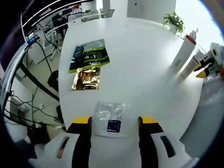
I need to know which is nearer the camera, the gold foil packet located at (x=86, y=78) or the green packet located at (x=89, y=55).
The gold foil packet

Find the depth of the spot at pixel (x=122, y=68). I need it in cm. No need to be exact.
Approximately 18 centimeters

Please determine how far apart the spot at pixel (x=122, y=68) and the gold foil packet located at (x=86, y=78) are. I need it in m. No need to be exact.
Approximately 0.09 meters

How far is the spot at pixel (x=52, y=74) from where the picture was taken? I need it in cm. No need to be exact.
Approximately 79 centimeters

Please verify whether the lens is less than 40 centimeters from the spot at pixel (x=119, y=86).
Yep

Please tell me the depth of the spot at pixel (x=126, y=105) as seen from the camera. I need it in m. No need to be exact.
Approximately 0.13 meters

